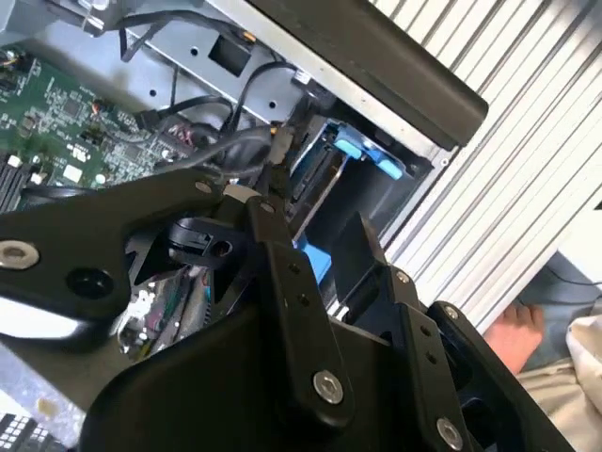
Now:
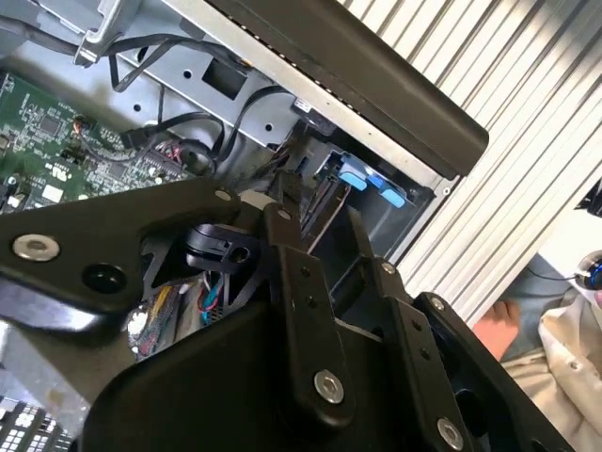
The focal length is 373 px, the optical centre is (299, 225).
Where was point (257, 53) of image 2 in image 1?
[254, 20]
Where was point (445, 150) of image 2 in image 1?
[442, 119]
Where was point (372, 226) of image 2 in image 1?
[373, 204]
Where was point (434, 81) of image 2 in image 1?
[445, 69]
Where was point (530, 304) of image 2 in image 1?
[557, 311]
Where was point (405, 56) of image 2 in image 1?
[416, 44]
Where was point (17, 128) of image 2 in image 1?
[42, 110]
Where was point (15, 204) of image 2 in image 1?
[38, 182]
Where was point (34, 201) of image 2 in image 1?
[55, 181]
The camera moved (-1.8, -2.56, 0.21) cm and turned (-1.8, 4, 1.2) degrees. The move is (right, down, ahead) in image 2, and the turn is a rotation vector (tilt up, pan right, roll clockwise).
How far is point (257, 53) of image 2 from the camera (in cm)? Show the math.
In image 1: (254, 20)
Lens distortion: small
Corrected for the turn = (254, 20) rotated by (1.8, -4, -1.2) degrees = (222, 3)
Parallax in y = 3 - 53 = -50 px
Pixels from centre = 3 - 225 = -222 px
Depth = (focal length · move down - pixels from centre · move ahead) / parallax = (373 · (-2.56) - (-222) · 0.21) / (-50) = (-954.88 - (-46.62)) / (-50) = -908.26 / (-50) = 18.2 cm
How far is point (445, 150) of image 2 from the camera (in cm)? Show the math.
In image 1: (442, 119)
Lens distortion: small
Corrected for the turn = (442, 119) rotated by (1.8, -4, -1.2) degrees = (412, 106)
Parallax in y = 106 - 150 = -44 px
Pixels from centre = 106 - 225 = -119 px
Depth = (focal length · move down - pixels from centre · move ahead) / parallax = (373 · (-2.56) - (-119) · 0.21) / (-44) = (-954.88 - (-24.99)) / (-44) = -929.89 / (-44) = 21.1 cm
